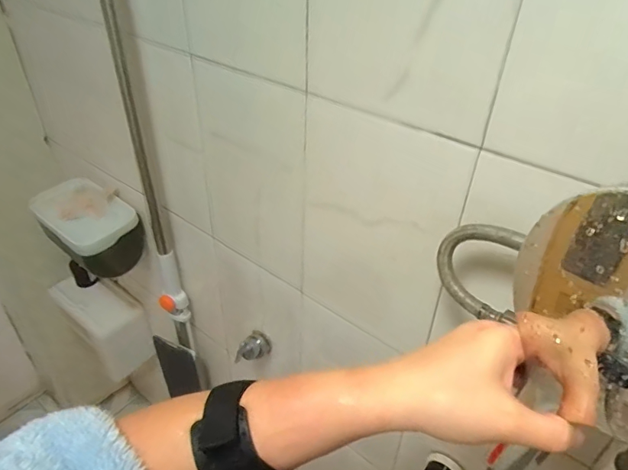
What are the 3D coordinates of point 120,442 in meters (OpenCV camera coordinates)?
(-0.111, 0.119, 0.261)

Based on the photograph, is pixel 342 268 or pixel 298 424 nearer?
pixel 298 424

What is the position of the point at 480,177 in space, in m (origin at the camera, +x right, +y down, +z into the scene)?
(0.151, -0.053, 0.416)

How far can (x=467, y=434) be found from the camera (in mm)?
248

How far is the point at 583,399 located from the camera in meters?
0.25

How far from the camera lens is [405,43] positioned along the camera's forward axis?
40.8cm

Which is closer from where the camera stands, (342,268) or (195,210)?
(342,268)

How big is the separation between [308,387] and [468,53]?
29.3cm

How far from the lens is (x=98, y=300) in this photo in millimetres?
1204

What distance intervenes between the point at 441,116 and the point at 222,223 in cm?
43.3

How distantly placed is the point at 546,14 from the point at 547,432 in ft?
0.92

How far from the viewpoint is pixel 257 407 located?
0.27 meters

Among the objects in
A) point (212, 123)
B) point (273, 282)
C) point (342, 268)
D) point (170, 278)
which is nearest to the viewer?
point (342, 268)

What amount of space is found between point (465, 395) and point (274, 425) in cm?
10.9

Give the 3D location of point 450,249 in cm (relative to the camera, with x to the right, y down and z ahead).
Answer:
(12.3, 1.3, 41.1)

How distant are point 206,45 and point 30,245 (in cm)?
80.0

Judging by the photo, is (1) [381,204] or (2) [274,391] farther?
(1) [381,204]

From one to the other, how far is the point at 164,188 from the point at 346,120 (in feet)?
1.40

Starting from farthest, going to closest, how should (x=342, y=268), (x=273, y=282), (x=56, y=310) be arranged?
(x=56, y=310) → (x=273, y=282) → (x=342, y=268)

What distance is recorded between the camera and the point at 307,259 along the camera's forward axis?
0.63 metres

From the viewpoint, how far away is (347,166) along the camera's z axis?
523 mm

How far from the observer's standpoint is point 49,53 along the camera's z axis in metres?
0.96

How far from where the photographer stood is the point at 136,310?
119.7 centimetres
